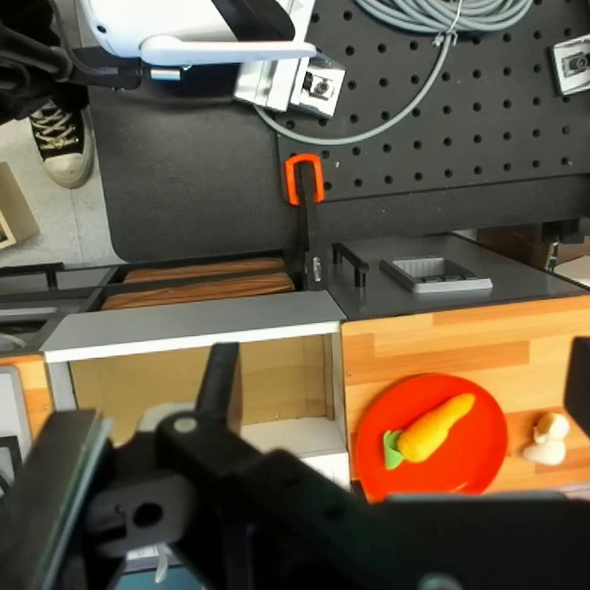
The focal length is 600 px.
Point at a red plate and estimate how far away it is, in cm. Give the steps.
Pixel: (459, 469)
Endpoints: (355, 441), (506, 429)
Apparent size = sqrt((506 - 355)**2 + (441 - 429)**2) = 151 px
Real size ~ 18.9 cm
Depth = focal length * real size / apparent size = 600 * 18.9 / 151 = 75.1 cm
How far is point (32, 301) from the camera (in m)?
1.000
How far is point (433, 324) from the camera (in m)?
0.711
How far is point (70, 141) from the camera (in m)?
1.109
